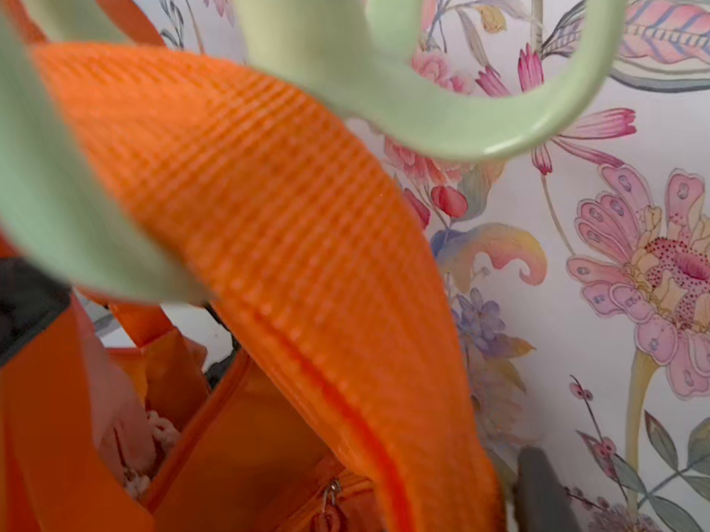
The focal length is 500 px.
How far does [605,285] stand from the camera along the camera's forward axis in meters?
0.306

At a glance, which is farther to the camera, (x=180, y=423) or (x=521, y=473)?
(x=180, y=423)

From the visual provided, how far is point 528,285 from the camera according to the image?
14.21 inches

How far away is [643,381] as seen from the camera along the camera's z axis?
0.319m

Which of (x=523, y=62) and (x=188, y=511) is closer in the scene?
(x=523, y=62)

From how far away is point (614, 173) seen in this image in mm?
261

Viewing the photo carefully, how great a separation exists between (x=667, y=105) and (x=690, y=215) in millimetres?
59

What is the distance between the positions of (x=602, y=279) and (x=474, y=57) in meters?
0.160

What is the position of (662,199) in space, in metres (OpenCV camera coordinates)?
(0.170, -0.033, 0.246)

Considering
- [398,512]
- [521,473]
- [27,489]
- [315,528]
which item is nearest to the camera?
[398,512]

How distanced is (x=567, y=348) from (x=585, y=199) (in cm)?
12.2

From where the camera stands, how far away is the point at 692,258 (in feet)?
0.814

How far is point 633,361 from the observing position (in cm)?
31.8

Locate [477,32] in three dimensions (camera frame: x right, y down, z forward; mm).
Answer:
(75, -136, 291)

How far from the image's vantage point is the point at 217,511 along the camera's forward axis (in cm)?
39.0

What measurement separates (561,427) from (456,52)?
294mm

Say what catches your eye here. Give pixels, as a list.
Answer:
- green hook (476, 107)
- strap (257, 170)

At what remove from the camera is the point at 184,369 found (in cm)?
44.2
